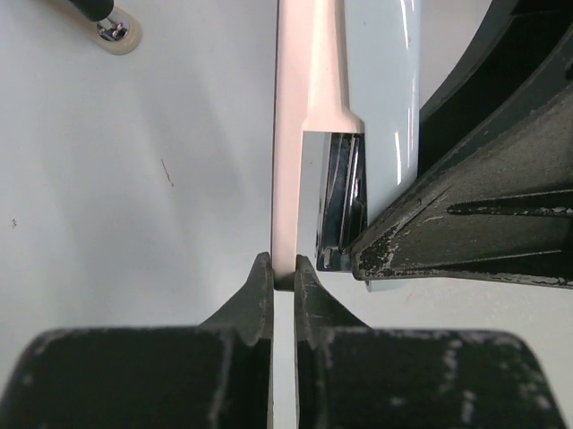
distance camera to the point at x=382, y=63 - 10.5 cm.
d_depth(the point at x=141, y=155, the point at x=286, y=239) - 17.9 cm.
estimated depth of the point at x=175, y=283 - 29.0 cm.
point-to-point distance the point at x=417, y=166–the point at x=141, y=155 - 25.1 cm.
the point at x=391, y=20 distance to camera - 10.1 cm.
